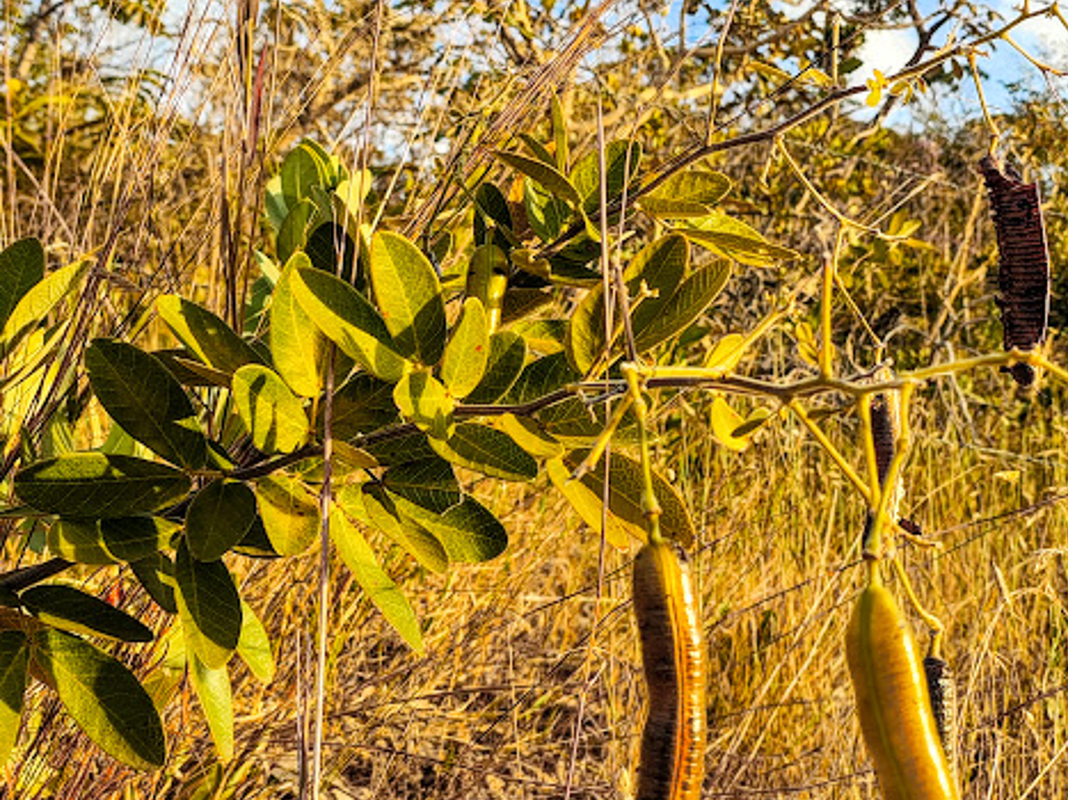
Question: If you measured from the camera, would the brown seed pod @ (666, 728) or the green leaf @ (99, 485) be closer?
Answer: The brown seed pod.

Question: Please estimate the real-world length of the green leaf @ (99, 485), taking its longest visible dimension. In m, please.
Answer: Approx. 0.059 m.

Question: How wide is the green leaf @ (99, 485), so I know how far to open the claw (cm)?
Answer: Approx. 2.2 cm.

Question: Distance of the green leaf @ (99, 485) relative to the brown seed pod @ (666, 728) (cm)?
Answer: Approx. 28.2 cm.

